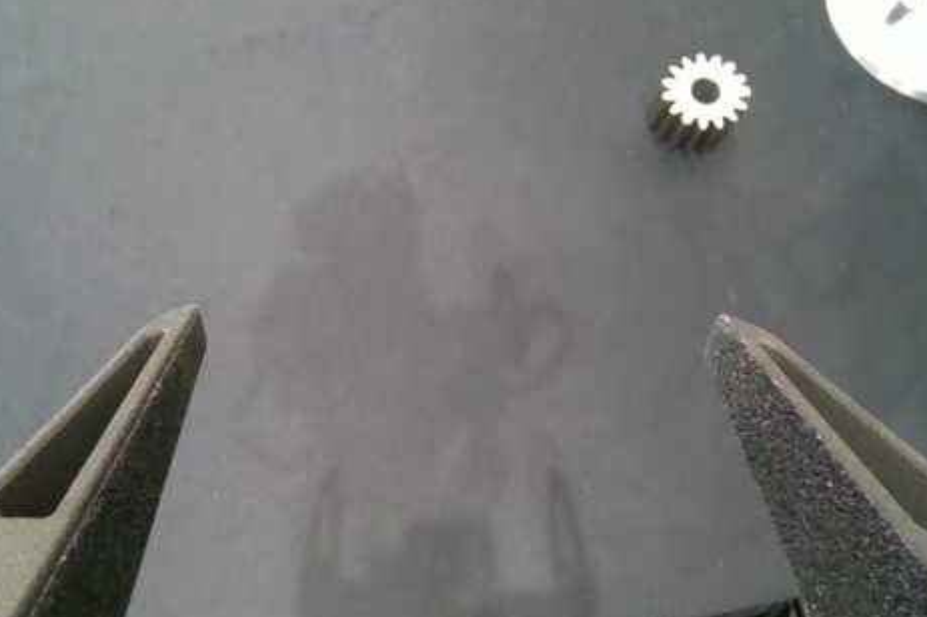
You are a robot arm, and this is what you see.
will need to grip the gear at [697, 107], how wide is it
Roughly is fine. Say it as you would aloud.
Four centimetres.
